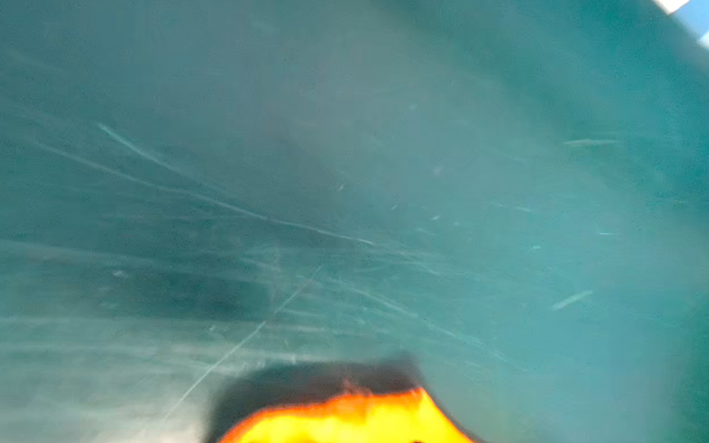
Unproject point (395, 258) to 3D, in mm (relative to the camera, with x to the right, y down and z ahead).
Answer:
(15, 13, 142)

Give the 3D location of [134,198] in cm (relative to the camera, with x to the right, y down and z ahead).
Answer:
(-6.3, -0.6, 10.9)

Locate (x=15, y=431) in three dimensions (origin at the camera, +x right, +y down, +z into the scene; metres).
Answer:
(-0.093, 0.054, 0.105)

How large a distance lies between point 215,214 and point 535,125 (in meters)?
0.13

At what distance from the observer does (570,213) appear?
17.2 cm

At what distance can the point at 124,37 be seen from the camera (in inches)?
4.08

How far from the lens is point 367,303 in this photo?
13.9 centimetres

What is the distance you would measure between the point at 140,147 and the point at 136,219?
1.9 centimetres

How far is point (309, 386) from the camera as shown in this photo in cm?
13.5

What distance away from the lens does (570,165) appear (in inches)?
6.65

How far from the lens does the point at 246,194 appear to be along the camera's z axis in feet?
0.39

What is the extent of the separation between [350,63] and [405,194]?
47 mm

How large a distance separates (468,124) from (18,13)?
14.0cm

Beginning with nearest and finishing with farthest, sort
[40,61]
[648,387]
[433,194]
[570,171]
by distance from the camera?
[40,61] → [433,194] → [570,171] → [648,387]

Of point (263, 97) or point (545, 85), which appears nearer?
point (263, 97)

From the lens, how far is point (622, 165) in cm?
18.1

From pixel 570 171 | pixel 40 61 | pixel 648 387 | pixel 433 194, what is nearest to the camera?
pixel 40 61

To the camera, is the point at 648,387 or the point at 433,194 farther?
the point at 648,387

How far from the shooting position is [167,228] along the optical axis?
0.370 ft

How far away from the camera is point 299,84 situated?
0.12 metres

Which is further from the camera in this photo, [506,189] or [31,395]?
[506,189]

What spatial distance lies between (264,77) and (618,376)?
0.696ft

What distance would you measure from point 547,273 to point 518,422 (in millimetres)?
63
